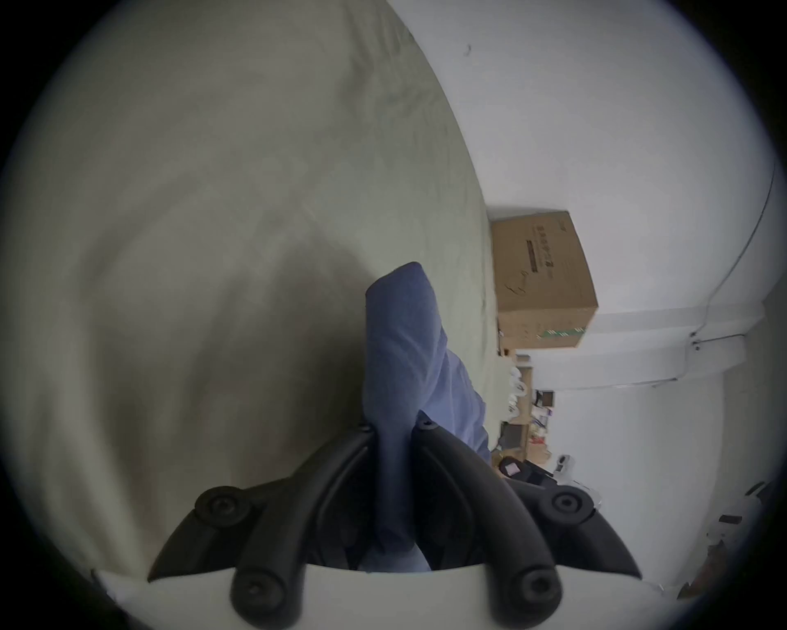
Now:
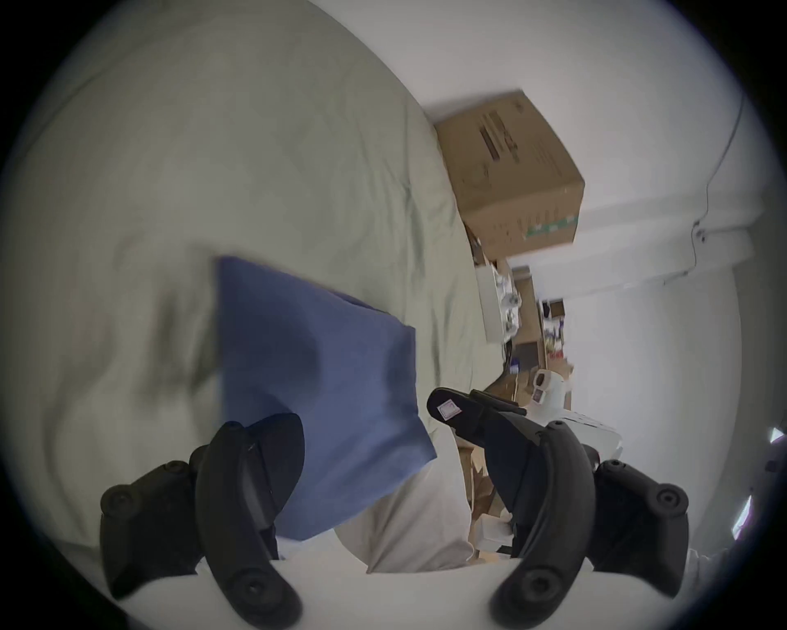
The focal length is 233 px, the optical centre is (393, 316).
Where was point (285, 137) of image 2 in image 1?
[450, 270]
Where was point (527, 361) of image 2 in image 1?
[509, 441]
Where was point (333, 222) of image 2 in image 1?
[458, 333]
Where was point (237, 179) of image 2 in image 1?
[439, 303]
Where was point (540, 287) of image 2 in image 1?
[538, 378]
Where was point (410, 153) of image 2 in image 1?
[481, 263]
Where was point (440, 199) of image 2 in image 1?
[488, 301]
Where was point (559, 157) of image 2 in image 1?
[583, 280]
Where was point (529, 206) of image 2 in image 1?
[550, 316]
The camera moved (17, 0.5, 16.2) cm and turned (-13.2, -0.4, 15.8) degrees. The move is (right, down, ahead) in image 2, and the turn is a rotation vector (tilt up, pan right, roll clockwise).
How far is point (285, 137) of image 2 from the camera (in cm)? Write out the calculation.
In image 1: (450, 270)
Lens distortion: too large to triangulate
Depth by eye ≈ 17.7 cm
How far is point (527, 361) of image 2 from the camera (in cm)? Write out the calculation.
In image 1: (509, 441)
Lens distortion: too large to triangulate
Depth by eye ≈ 192.4 cm
